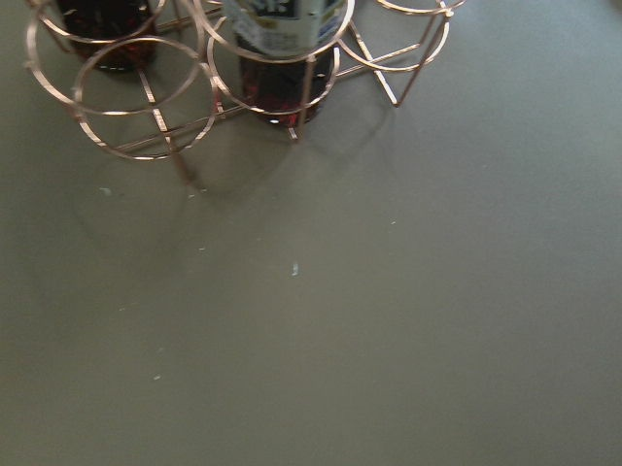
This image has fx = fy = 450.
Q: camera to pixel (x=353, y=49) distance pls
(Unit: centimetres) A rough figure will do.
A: approximately 38 centimetres
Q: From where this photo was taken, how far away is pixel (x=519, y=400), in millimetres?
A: approximately 328 millimetres
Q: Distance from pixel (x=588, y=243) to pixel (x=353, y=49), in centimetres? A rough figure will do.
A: approximately 25 centimetres
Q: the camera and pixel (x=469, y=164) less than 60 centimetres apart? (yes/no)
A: yes
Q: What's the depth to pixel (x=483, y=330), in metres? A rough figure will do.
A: approximately 0.34 metres
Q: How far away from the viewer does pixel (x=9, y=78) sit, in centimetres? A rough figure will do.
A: approximately 34 centimetres
